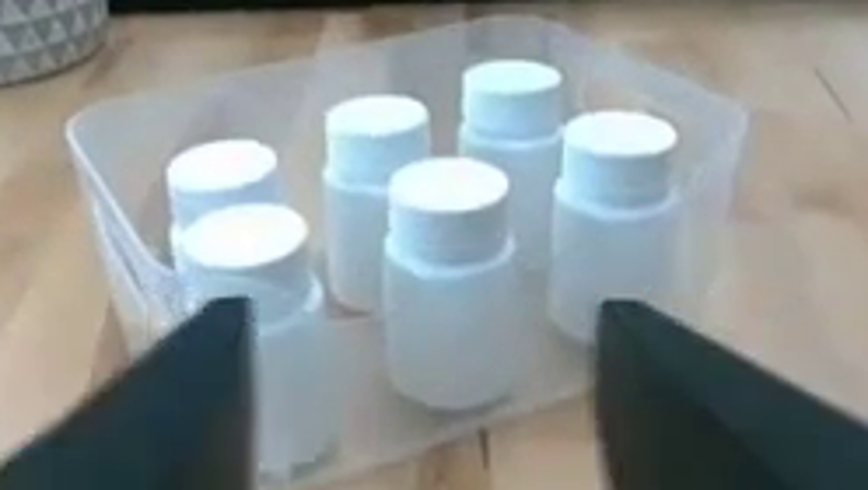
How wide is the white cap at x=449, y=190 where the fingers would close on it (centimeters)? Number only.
3.4
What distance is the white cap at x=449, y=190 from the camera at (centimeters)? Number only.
33.5
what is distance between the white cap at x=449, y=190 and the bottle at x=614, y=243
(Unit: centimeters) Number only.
5.7
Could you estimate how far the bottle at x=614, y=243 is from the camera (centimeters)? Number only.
35.0
